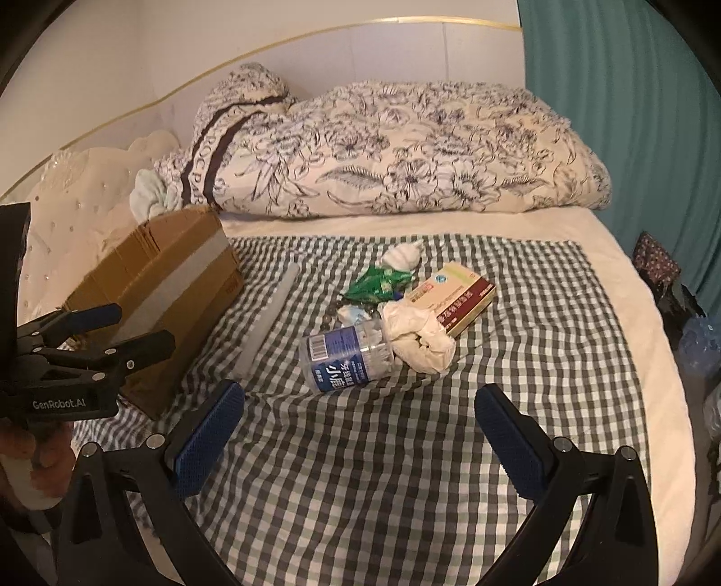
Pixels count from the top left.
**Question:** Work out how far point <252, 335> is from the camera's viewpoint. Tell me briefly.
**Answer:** Point <252, 335> is at a depth of 14.0 inches.

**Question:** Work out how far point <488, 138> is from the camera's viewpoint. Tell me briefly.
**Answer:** Point <488, 138> is at a depth of 18.8 inches.

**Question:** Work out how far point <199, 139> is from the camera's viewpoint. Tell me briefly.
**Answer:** Point <199, 139> is at a depth of 21.5 inches.

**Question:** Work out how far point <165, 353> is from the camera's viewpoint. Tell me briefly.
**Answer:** Point <165, 353> is at a depth of 5.3 inches.

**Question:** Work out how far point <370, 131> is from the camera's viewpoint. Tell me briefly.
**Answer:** Point <370, 131> is at a depth of 20.3 inches.

